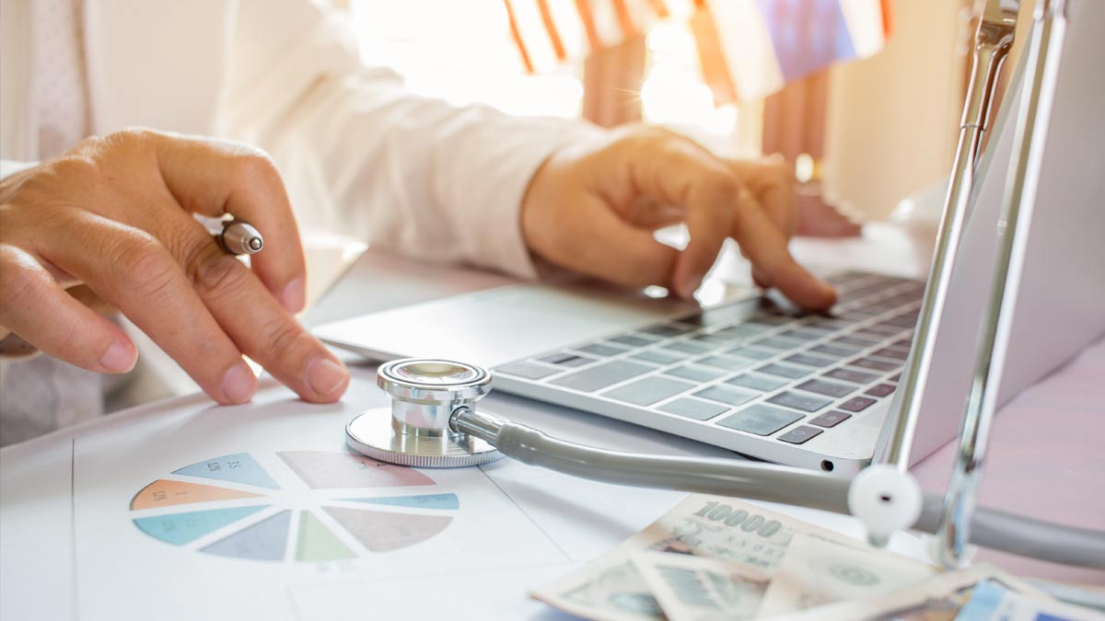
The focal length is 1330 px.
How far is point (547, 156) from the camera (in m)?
0.66
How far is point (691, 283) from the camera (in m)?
0.58
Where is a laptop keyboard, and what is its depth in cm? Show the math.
Pixel: (750, 362)
Edges: (494, 372), (908, 345)
Size in pixels = sqrt((908 - 494)^2 + (372 - 345)^2) = 415 px
Real size ≈ 14.3 cm
Depth = focal length * real size / size in pixels = 1330 * 14.3 / 415 = 45.8 cm
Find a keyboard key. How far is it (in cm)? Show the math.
Pixel: (601, 375)
Edges: (549, 383), (653, 367)
Size in pixels = sqrt((653 - 549)^2 + (383 - 367)^2) = 105 px
Real size ≈ 3.4 cm
Depth = focal length * real size / size in pixels = 1330 * 3.4 / 105 = 43.1 cm
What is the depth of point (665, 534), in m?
0.33
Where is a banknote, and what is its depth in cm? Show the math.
Pixel: (836, 575)
Edges: (768, 588), (934, 566)
Size in pixels = sqrt((934 - 768)^2 + (588 - 566)^2) = 167 px
Real size ≈ 3.9 cm
Depth = focal length * real size / size in pixels = 1330 * 3.9 / 167 = 31.1 cm
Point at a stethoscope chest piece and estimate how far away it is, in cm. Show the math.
Pixel: (422, 416)
Edges: (346, 441), (490, 388)
Size in pixels = sqrt((490 - 346)^2 + (441 - 388)^2) = 153 px
Real size ≈ 4.4 cm
Depth = focal length * real size / size in pixels = 1330 * 4.4 / 153 = 38.2 cm
